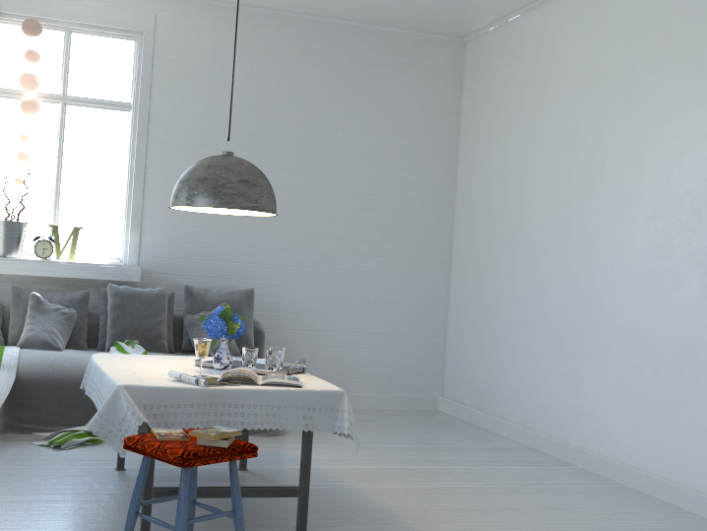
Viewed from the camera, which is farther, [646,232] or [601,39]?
[601,39]

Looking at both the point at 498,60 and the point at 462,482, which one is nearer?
the point at 462,482

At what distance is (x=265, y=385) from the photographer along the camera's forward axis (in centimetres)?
433

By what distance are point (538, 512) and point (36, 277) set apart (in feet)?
15.1

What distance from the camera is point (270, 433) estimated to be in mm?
6675

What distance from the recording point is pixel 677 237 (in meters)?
5.72

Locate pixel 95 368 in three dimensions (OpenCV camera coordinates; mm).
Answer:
(-1409, 564, 4686)

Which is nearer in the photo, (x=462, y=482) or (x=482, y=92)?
(x=462, y=482)

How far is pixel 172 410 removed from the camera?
4.03 metres

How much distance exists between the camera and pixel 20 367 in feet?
20.1

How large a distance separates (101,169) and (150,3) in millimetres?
1553

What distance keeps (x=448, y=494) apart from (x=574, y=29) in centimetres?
378

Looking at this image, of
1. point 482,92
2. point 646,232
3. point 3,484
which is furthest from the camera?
point 482,92

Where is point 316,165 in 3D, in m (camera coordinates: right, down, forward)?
(-0.35, -0.95, 8.23)

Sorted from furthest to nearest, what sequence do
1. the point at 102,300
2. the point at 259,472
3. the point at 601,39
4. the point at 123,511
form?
the point at 102,300
the point at 601,39
the point at 259,472
the point at 123,511

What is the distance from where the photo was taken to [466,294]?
27.4ft

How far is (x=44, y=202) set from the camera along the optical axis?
746cm

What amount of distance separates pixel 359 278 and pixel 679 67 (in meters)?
3.61

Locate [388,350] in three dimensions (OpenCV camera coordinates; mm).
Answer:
(335, 820, 8524)

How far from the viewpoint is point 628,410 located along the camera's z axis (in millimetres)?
6062

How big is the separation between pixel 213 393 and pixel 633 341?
322cm

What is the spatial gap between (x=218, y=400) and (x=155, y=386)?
0.30 metres

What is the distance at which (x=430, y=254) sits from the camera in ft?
28.4
